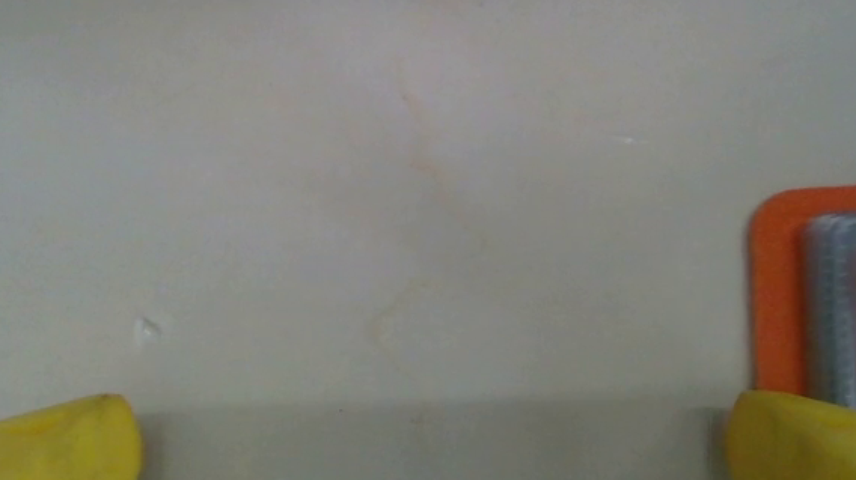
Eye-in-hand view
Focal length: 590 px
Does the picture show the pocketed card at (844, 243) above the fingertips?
Yes.
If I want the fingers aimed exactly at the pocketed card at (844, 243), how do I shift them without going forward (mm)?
Right by 68 mm and up by 24 mm.
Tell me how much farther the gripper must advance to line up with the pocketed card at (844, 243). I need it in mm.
15 mm.
